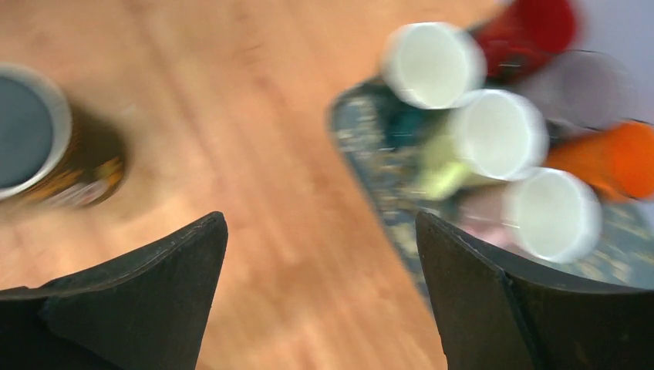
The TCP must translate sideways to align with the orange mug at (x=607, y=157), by 30.2 cm to the right.
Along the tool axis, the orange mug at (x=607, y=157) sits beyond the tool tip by 15.9 cm.
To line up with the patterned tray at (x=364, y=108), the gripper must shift right.
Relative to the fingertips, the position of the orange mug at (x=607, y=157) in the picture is higher.
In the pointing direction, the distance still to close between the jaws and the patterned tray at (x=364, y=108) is 24.4 cm.
